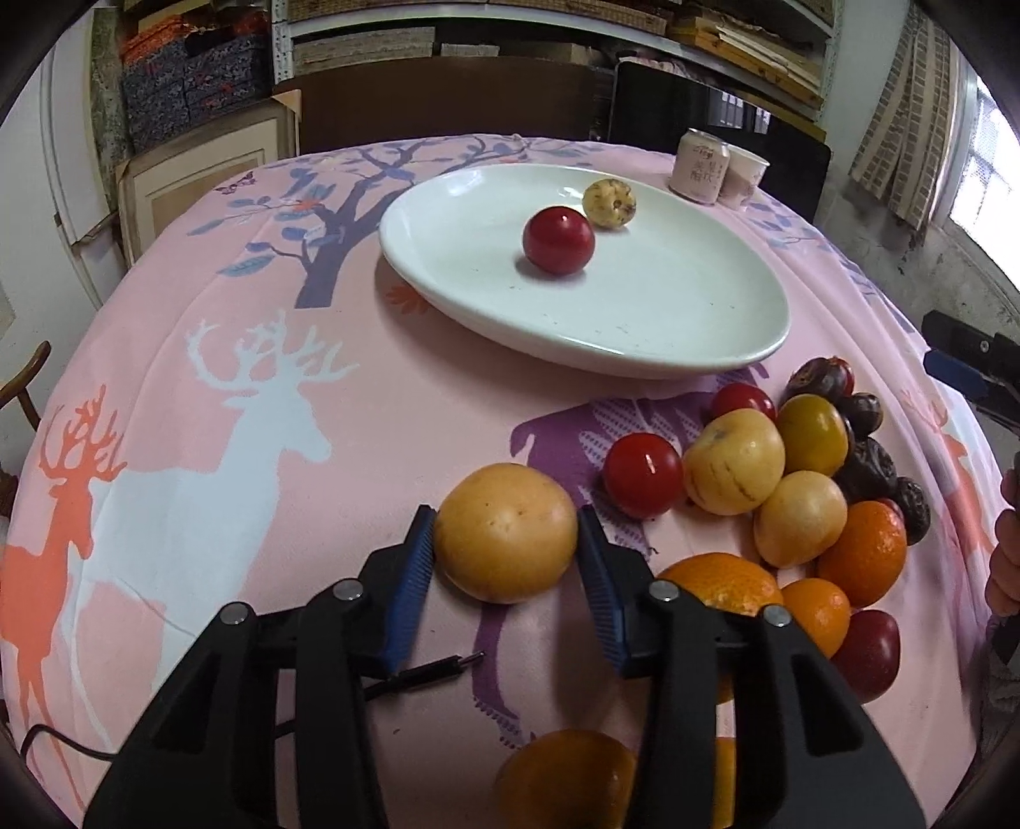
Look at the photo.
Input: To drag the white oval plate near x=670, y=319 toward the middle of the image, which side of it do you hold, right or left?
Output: Left.
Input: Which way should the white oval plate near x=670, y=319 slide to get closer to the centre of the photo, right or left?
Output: Left.
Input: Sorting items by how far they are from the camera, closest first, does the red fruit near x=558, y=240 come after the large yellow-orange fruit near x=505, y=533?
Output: Yes.
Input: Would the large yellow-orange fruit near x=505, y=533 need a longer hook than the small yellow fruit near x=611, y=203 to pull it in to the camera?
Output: No.
